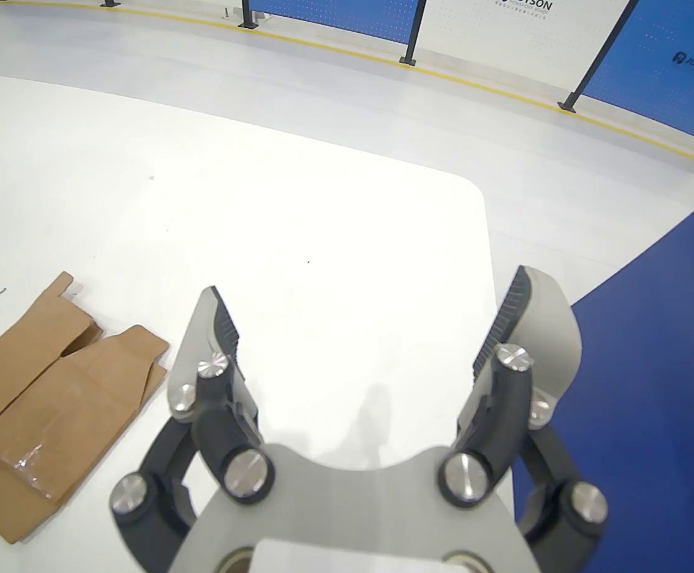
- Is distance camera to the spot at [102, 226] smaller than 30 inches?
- yes
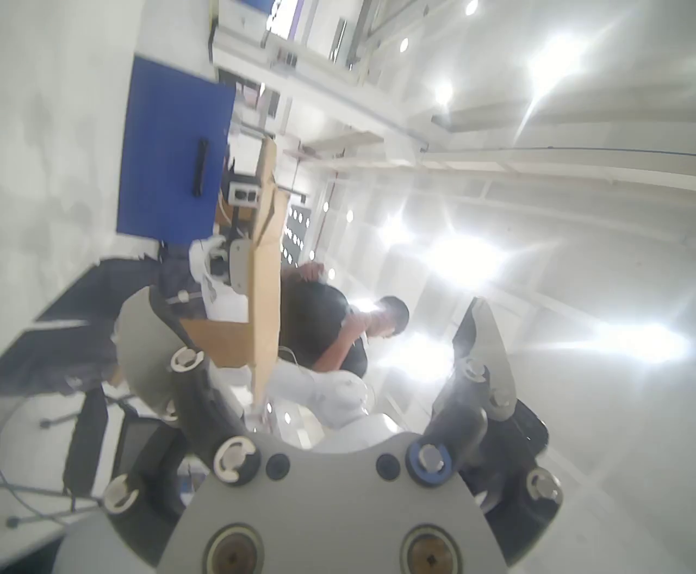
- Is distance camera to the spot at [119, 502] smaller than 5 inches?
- yes
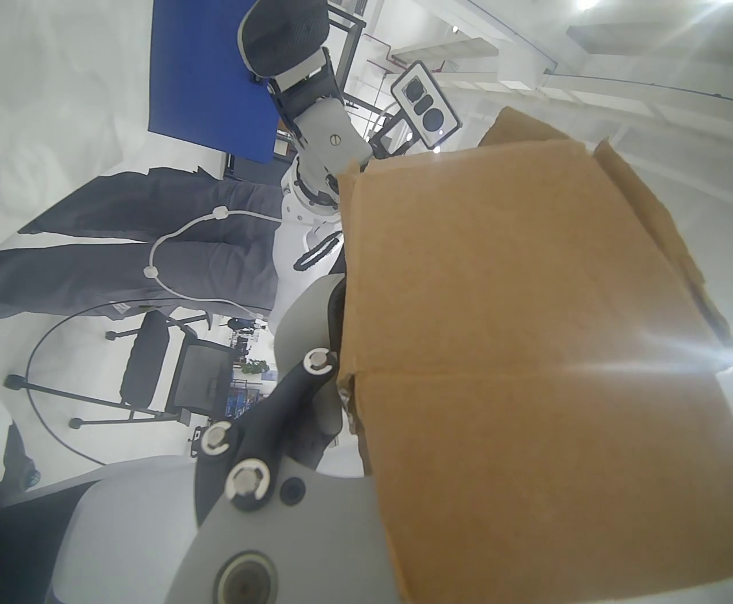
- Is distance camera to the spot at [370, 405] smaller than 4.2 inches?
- yes
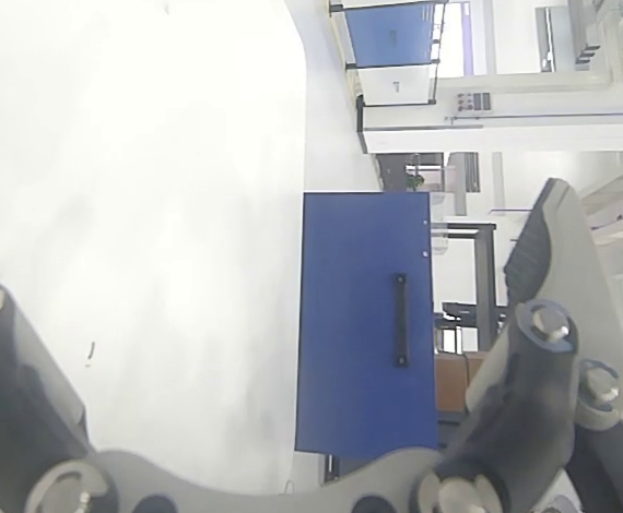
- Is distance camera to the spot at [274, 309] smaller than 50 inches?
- yes
